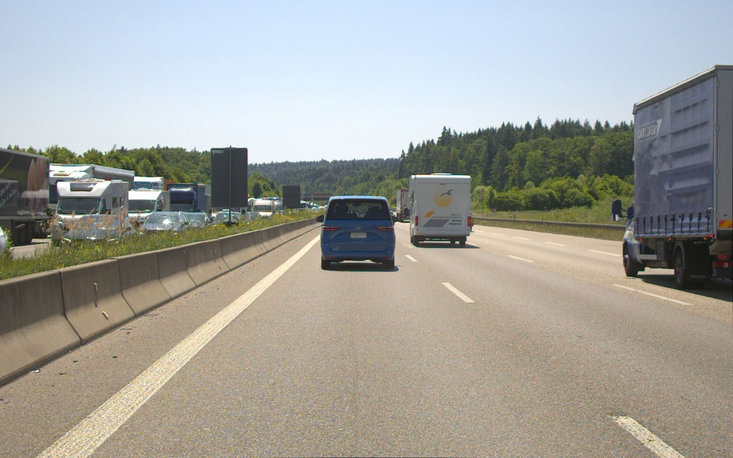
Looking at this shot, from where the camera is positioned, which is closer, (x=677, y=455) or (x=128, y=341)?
(x=677, y=455)

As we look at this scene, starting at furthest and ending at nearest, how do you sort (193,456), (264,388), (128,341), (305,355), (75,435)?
(128,341)
(305,355)
(264,388)
(75,435)
(193,456)

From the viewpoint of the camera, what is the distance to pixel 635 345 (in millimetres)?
14900

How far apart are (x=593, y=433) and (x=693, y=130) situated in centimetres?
1675

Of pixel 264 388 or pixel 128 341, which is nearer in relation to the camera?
pixel 264 388

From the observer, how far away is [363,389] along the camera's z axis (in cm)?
1107

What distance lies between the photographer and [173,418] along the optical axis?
951 cm

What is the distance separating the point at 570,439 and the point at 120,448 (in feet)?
9.73

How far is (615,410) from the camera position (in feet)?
33.0

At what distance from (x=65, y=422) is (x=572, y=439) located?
140 inches

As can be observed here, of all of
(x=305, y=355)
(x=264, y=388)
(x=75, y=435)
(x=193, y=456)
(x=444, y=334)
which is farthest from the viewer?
(x=444, y=334)

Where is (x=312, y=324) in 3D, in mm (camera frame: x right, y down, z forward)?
(-668, 1300, 17075)

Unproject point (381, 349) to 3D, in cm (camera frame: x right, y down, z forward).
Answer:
(19, 135, 1424)

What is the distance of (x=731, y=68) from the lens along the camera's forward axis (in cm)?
2205

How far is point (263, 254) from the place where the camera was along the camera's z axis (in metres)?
39.2

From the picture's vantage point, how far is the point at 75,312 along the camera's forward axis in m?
13.9

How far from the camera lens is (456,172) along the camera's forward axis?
175ft

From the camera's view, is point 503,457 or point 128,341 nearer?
point 503,457

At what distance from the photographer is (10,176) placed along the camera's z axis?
52661mm

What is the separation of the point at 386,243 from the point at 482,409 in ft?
69.7

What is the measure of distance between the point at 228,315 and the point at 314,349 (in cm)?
439

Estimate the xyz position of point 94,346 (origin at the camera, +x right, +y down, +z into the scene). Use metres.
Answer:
(-2.88, 1.30, 14.01)

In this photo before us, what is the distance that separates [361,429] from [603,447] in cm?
169
